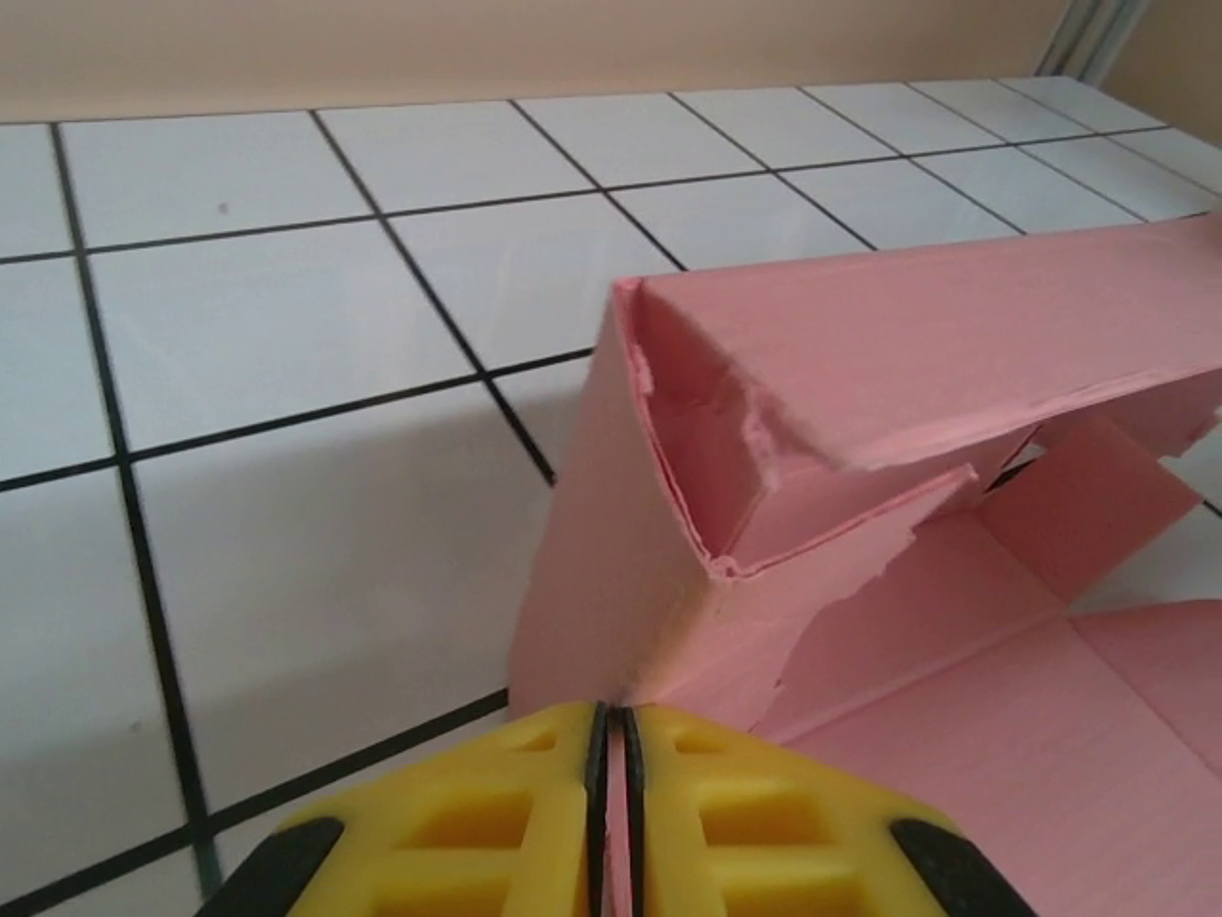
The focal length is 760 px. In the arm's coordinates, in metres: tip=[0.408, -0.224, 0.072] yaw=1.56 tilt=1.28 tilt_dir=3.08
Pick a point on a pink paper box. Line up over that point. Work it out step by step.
Pink paper box: pixel (892, 621)
Where the gripper would land: (618, 738)
Offset right in the picture ~ 0.084 m
Offset up in the picture ~ 0.071 m
Picture right, in the arm's axes = (cos(yaw), sin(yaw)) = (cos(1.56), sin(1.56)) = (0.011, 1.000)
Picture up, in the arm's axes = (-sin(yaw), cos(yaw)) = (-1.000, 0.011)
Move = offset right * picture right + offset up * picture up = 0.084 * (0.011, 1.000) + 0.071 * (-1.000, 0.011) = (-0.070, 0.085) m
Goal = tip + move = (0.408, -0.224) + (-0.070, 0.085) = (0.338, -0.139) m
Distance to move = sqrt((-0.070)**2 + 0.085**2) = 0.110 m
Already lined up (within 0.02 m)? 0.110 >= 0.02, so no
